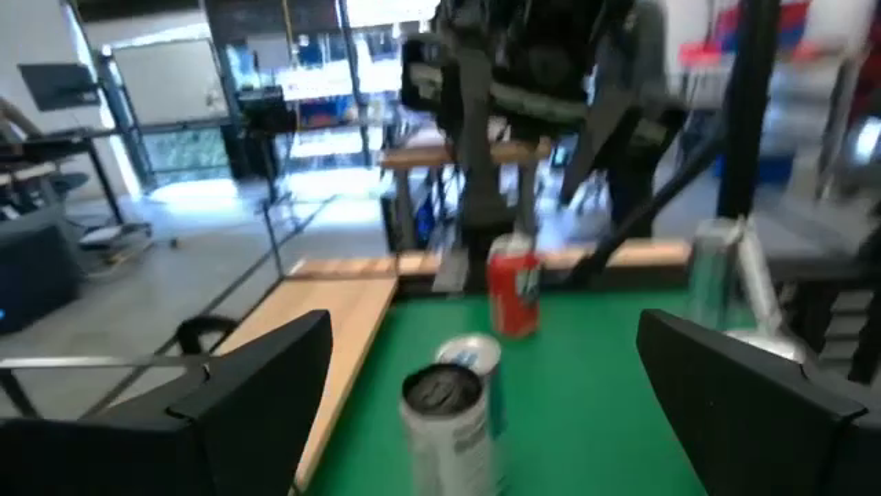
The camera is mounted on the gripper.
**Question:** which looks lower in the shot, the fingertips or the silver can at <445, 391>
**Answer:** In the shot, the silver can at <445, 391> appears lower than the fingertips.

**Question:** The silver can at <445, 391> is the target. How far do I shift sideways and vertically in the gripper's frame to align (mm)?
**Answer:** The gripper should go 10 mm to the left and 127 mm down.

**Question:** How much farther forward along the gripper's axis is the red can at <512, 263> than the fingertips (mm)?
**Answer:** Approximately 400 mm.

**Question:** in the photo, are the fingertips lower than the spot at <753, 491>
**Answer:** No.

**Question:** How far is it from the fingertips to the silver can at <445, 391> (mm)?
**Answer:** About 190 mm straight-line.

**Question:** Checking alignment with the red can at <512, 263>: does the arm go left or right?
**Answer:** Right, that's it.

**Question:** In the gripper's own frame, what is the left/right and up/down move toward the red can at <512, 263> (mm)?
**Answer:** To center the red can at <512, 263> on the tool axis, the gripper moves 69 mm to the right and 140 mm down.

